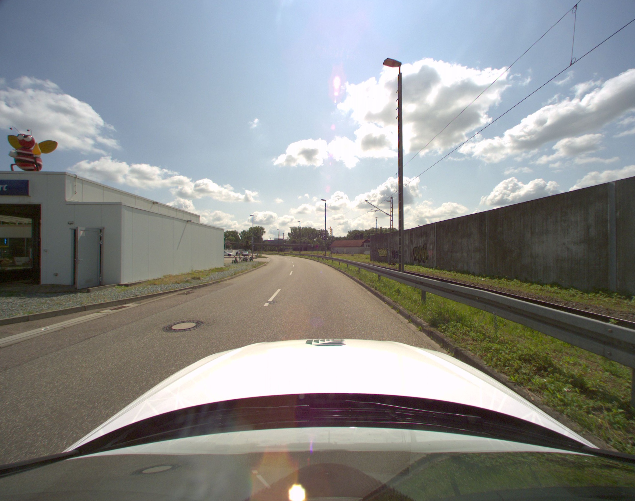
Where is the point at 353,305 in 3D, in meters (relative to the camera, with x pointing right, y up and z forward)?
(0.87, -1.53, 6.52)

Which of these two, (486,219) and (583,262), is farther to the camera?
(486,219)

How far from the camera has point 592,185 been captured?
359 inches

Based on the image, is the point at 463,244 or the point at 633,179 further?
the point at 463,244

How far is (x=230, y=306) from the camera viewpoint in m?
6.64

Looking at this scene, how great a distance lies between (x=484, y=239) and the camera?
585 inches

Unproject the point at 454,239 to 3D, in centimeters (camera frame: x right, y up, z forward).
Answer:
(999, 69, 1788)

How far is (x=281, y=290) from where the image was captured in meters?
9.44

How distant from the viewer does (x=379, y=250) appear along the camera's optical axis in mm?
34866

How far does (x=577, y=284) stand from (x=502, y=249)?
13.4 feet

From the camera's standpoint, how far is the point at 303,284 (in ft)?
35.4

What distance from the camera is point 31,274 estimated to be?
12.7m

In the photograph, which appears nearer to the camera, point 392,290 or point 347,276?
point 392,290

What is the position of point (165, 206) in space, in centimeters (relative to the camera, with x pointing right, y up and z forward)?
(-1046, 280, 1586)

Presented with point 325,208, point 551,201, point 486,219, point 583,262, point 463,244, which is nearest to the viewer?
point 583,262

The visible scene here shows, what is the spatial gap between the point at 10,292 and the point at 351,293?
11448 millimetres

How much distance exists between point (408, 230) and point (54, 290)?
2698 cm

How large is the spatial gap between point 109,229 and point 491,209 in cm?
1925

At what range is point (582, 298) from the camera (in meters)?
8.13

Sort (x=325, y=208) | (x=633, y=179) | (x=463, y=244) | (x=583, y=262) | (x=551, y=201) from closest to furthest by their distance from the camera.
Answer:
(x=633, y=179)
(x=583, y=262)
(x=551, y=201)
(x=463, y=244)
(x=325, y=208)

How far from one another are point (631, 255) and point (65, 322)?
54.6 ft

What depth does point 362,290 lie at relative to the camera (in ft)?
29.6

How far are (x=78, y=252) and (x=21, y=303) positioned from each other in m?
4.13
